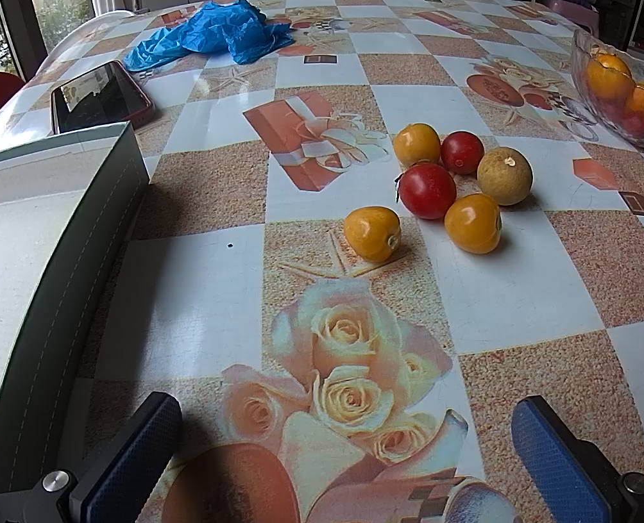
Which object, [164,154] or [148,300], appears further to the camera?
[164,154]

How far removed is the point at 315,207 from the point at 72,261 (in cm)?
10.0

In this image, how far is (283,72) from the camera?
0.266m

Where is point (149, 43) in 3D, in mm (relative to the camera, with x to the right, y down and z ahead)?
(-170, -214, 318)

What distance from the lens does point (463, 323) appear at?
5.05 inches

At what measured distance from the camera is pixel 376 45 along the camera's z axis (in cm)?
30.5

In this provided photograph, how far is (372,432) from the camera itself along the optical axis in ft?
0.349

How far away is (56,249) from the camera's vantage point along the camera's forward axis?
0.108 metres

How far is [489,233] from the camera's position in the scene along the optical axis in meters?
0.136

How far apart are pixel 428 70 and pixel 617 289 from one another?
0.209 metres

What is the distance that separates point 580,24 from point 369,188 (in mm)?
1762

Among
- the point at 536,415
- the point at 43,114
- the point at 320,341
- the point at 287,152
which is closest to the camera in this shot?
the point at 536,415

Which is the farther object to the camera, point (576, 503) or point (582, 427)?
point (582, 427)

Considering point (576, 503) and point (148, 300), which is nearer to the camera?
point (576, 503)

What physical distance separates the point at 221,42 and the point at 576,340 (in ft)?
1.092

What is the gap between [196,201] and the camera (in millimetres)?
177

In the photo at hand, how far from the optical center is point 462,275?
0.142 meters

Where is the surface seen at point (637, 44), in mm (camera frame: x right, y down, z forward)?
(1767, -1294, 1462)

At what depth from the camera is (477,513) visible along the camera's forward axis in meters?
0.087

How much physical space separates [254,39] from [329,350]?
277 millimetres

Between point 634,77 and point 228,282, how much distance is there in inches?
14.18

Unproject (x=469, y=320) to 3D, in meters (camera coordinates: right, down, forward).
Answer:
(0.051, 0.020, 0.129)

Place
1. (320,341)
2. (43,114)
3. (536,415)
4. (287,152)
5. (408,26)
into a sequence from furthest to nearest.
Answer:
(408,26) → (43,114) → (287,152) → (320,341) → (536,415)
